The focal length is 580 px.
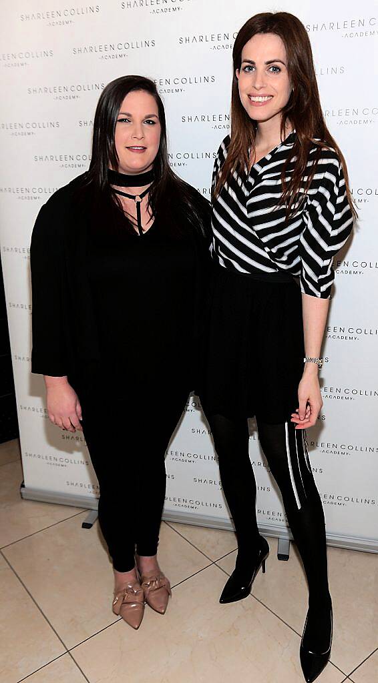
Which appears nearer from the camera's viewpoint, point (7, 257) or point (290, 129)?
point (290, 129)

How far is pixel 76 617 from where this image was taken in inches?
74.5

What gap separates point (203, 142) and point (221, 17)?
359 millimetres

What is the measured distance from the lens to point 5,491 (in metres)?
2.57

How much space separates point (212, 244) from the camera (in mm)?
1635

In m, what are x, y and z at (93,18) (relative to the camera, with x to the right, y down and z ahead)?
(-0.30, -1.02, 1.83)

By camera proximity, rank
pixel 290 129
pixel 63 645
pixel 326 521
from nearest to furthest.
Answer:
pixel 290 129 < pixel 63 645 < pixel 326 521

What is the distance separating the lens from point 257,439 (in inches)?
83.8

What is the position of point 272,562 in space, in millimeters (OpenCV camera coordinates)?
(304, 810, 2113)

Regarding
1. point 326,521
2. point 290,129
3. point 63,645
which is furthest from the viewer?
point 326,521

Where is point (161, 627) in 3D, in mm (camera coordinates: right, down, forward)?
(-86, 913, 1840)

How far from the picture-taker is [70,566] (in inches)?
83.6

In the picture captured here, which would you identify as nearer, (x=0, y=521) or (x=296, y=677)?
(x=296, y=677)

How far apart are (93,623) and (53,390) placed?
804 millimetres

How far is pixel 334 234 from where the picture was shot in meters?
1.40

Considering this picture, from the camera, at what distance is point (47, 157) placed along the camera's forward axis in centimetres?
202

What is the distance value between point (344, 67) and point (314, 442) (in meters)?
1.22

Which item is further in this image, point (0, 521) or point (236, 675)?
point (0, 521)

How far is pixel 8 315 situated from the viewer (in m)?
2.26

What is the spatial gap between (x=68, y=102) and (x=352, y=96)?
0.92 m

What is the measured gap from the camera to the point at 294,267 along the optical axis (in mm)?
1513

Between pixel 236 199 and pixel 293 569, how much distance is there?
134 centimetres

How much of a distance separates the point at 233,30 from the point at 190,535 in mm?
1782
